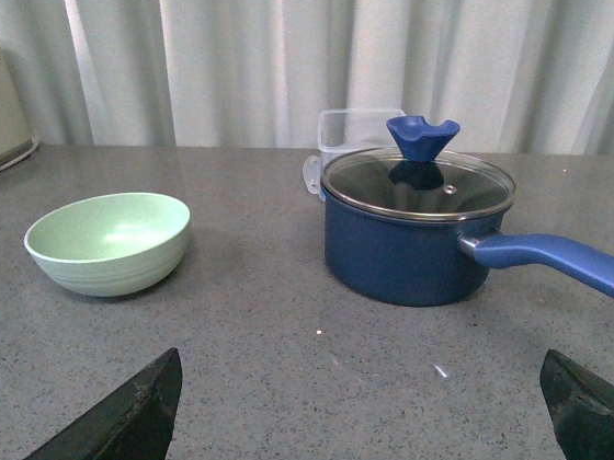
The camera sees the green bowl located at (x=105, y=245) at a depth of 43.2 cm.
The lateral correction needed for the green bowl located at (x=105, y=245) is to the left.
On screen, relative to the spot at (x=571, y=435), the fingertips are higher.
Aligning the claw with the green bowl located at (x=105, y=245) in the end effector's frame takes 21.9 cm left and 13.2 cm down.
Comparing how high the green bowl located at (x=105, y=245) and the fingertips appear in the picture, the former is higher.
